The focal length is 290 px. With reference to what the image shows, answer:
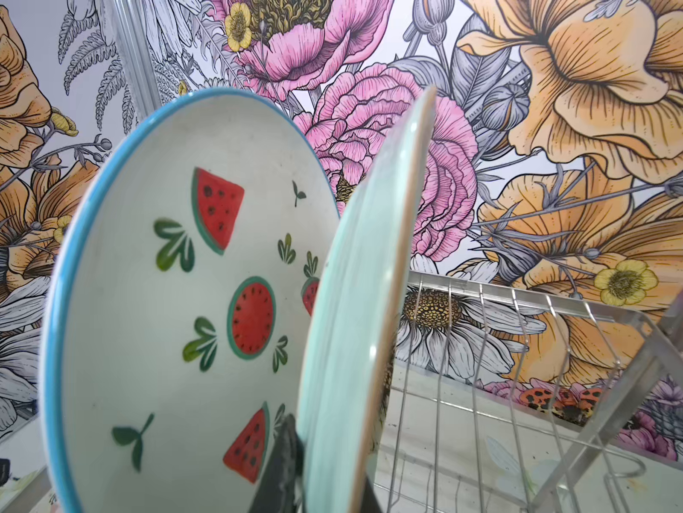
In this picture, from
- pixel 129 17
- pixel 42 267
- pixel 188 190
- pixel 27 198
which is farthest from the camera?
pixel 129 17

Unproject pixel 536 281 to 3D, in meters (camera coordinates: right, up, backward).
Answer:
(0.292, -0.037, -0.465)

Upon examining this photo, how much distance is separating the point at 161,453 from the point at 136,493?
0.012m

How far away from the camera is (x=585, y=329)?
1.521ft

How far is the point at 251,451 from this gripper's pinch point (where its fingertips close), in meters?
0.071

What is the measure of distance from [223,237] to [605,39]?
1.471 feet

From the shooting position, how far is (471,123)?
41.9 cm

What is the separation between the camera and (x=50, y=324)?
0.056 metres

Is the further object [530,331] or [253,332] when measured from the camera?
[530,331]

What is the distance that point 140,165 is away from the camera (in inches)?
3.07

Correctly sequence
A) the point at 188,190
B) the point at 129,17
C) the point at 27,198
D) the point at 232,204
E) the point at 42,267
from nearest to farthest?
1. the point at 188,190
2. the point at 232,204
3. the point at 27,198
4. the point at 42,267
5. the point at 129,17

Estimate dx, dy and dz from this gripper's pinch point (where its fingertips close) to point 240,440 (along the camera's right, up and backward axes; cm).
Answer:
(-3.9, -2.8, -4.0)

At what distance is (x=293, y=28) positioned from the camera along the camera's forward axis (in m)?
0.459

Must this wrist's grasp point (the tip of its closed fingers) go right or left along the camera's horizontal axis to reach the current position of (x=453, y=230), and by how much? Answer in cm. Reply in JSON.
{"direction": "right", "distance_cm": 18.6}

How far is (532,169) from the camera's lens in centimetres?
41.4

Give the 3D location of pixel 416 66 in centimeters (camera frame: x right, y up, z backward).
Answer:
(9.9, 24.1, -41.8)

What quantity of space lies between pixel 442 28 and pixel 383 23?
0.253ft

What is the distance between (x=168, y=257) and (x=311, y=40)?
47.7cm

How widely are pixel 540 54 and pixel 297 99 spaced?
0.333m

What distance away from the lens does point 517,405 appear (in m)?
0.540

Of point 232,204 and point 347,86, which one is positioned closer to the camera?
point 232,204

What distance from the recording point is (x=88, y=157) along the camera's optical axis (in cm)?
52.4

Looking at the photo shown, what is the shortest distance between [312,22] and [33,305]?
2.196 ft

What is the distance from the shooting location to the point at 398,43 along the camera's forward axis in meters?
0.417

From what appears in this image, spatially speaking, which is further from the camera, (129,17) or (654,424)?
(129,17)

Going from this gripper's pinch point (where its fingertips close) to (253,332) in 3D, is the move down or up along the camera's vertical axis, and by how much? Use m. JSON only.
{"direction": "up", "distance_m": 0.018}

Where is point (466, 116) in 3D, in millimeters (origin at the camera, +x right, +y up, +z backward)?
(166, 176, -418)
